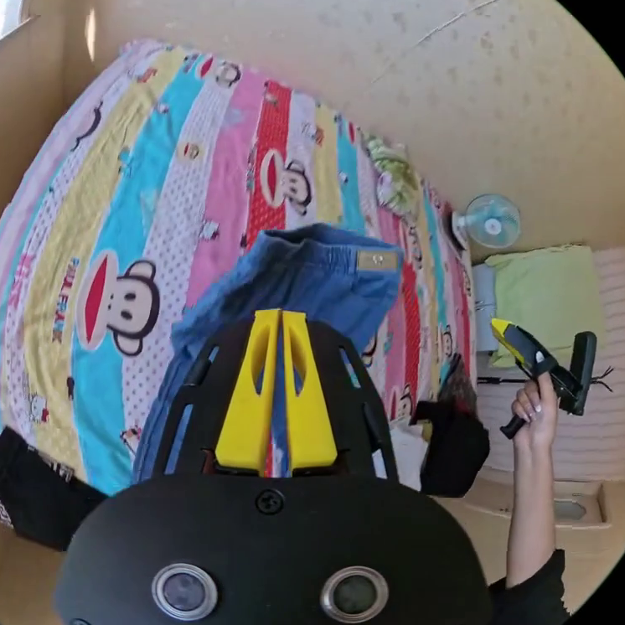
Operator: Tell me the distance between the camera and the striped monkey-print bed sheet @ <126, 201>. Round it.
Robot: Around 37 centimetres.
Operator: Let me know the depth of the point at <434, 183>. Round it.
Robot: Around 125 centimetres.
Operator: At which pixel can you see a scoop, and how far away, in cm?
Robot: There isn't a scoop in this view.
